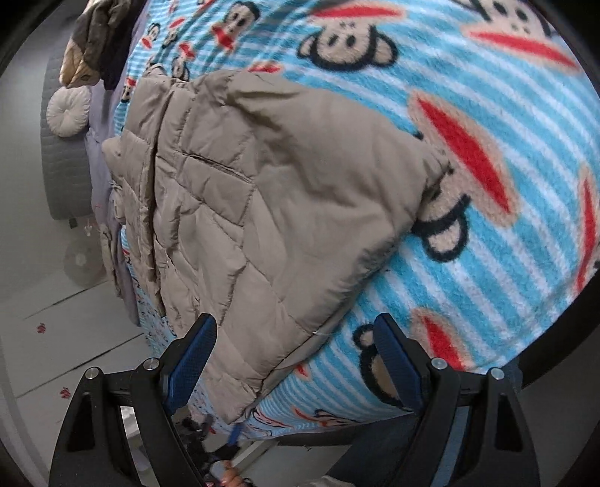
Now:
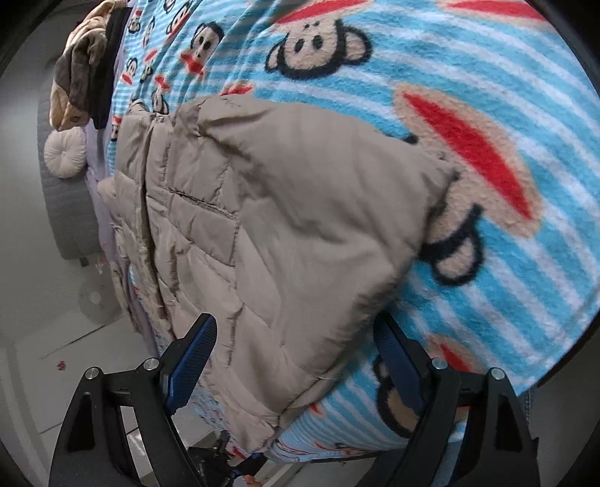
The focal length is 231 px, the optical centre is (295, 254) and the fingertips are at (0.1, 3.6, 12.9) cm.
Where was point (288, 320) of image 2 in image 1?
[291, 276]
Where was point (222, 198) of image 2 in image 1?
[241, 163]
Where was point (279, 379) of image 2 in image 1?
[273, 336]
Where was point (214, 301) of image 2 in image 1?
[217, 259]
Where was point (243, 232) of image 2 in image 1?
[258, 194]
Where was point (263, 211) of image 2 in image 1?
[283, 176]
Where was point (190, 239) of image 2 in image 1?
[200, 199]
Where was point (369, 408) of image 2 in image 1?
[353, 372]
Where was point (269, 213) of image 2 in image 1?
[289, 178]
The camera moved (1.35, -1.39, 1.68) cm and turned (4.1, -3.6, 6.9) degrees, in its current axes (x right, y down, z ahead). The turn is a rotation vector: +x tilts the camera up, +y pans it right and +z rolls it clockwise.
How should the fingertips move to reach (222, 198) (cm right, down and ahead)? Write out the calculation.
Same point in image 1: (241, 163)
Lens distortion: small
Corrected for the turn = (241, 163) rotated by (-4.1, 3.6, -6.9) degrees = (248, 189)
Disparity in x = 248 - 222 = 26 px
Pixels from centre = 248 - 295 = -47 px
Depth = (focal length * move right - pixels from centre * move ahead) / disparity = (231 * 1.35 - (-47) * 1.68) / 26 = (311.85 - (-78.96)) / 26 = 390.81 / 26 = 15.0 cm
Right of the camera: about -5.0 cm
Down from the camera: about -3.9 cm
From the fingertips = (right, down, depth) - fingertips = (-5.0, -3.9, 15.0) - (0.1, 3.6, 12.9) = (-5.1, -7.5, 2.1) cm
If I closed now, would that point be between the fingertips? no
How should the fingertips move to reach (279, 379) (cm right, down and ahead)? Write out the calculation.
Same point in image 1: (273, 336)
Lens distortion: too large to triangulate
Depth: about 15.1 cm
Right of the camera: about -1.1 cm
Down from the camera: about 9.1 cm
From the fingertips = (right, down, depth) - fingertips = (-1.1, 9.1, 15.1) - (0.1, 3.6, 12.9) = (-1.2, 5.5, 2.2) cm
If I closed now, would that point be between the fingertips? no
